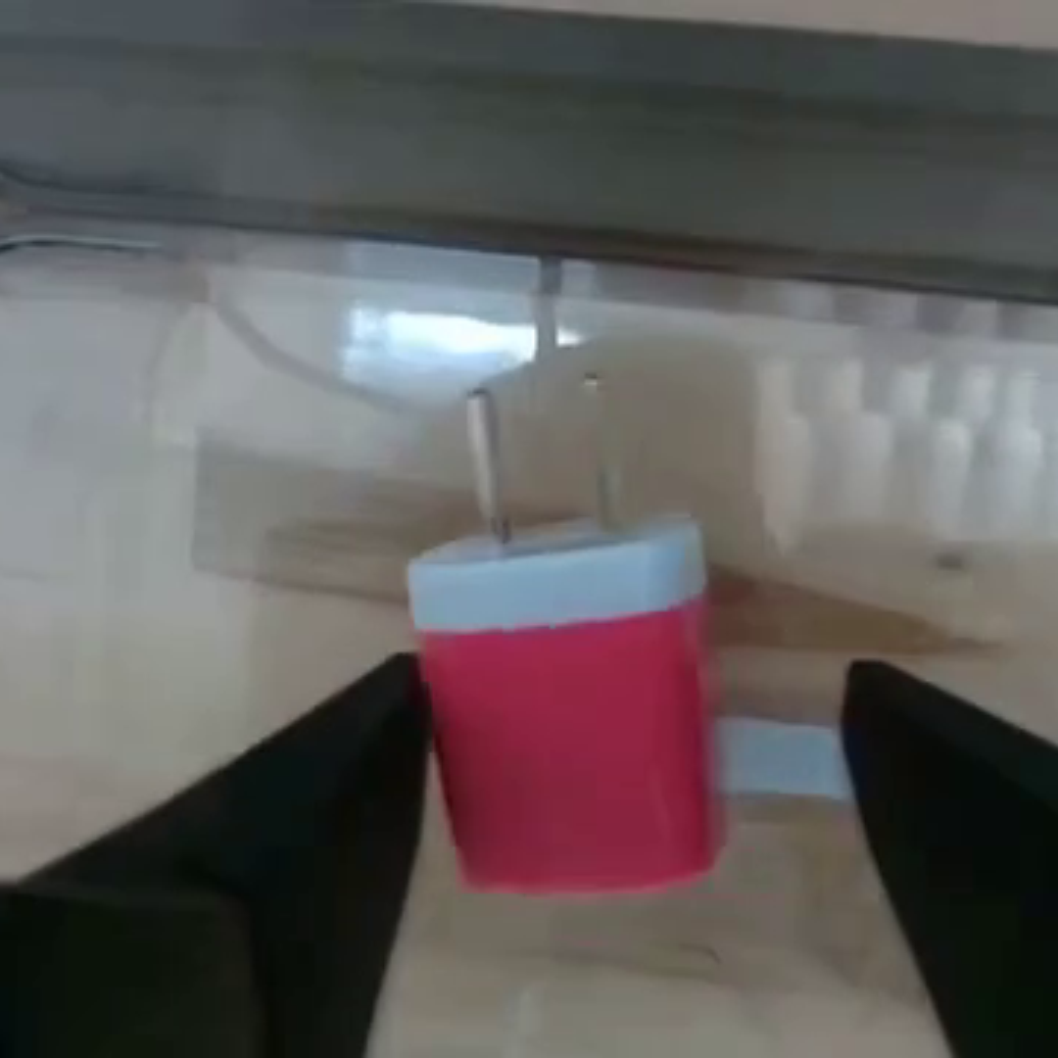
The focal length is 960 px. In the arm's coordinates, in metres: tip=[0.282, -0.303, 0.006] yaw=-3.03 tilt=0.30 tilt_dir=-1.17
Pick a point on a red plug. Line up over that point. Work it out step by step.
Red plug: at (571, 700)
Where the gripper would land: (640, 698)
Gap right in the image ≈ -0.008 m
Gap up in the image ≈ 0.004 m
Image right, in the arm's axes = (cos(yaw), sin(yaw)) = (cos(-3.03), sin(-3.03)) = (-0.994, -0.111)
Image up, in the arm's axes = (-sin(yaw), cos(yaw)) = (0.111, -0.994)
Move = gap right × image right + gap up × image up = -0.008 × (-0.994, -0.111) + 0.004 × (0.111, -0.994) = (0.008, -0.003) m
New position = tip + move = (0.282, -0.303) + (0.008, -0.003) = (0.290, -0.306) m
Distance to move = √(0.008² + (-0.003)²) = 0.009 m
Lined up before the move (within 0.02 m)? 0.009 < 0.02, so yes
